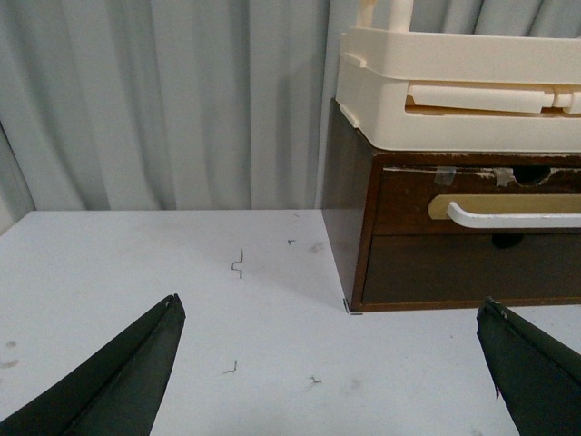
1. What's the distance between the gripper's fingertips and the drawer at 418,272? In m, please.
0.363
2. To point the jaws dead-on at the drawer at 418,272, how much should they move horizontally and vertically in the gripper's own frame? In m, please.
0.145 right, 0.197 down
